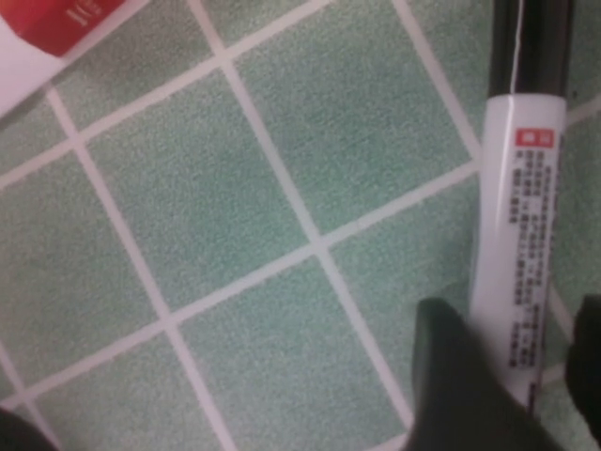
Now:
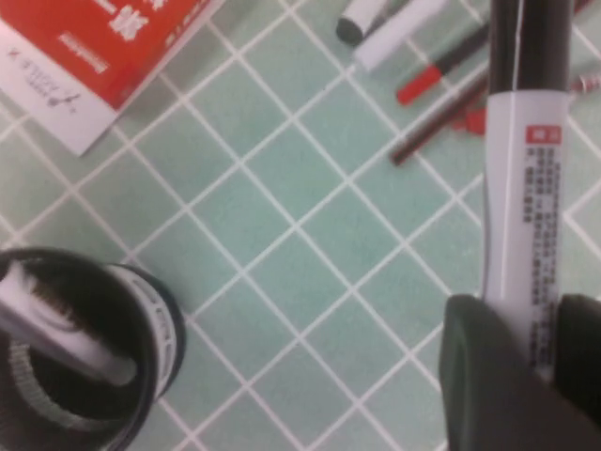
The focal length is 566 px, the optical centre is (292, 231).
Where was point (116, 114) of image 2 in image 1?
[61, 65]
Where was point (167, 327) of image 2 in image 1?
out of view
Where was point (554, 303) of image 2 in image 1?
on the gripper
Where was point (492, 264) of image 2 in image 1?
moved
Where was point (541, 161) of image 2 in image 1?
moved
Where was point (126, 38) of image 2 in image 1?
out of view
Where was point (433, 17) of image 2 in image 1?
out of view
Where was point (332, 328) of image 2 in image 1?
out of view
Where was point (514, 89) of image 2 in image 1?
moved
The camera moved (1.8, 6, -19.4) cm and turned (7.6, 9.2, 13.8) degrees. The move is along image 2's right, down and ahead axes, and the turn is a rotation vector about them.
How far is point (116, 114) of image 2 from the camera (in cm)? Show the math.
In image 1: (61, 65)
Lens distortion: small
Corrected for the turn = (61, 65) rotated by (-7.6, -9.2, -13.8) degrees = (-73, 207)
Shift in x = -73 - 116 = -189 px
Pixels from centre = -73 - 292 = -365 px
Depth = (focal length · move right - pixels from centre · move ahead) / shift = (566 · 1.8 - (-365) · (-19.4)) / (-189) = (1018.8 - 7081) / (-189) = -6062.2 / (-189) = 32.1 cm
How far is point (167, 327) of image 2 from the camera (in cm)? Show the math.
In image 1: out of view, so can't triangulate
Depth ≈ 27.2 cm
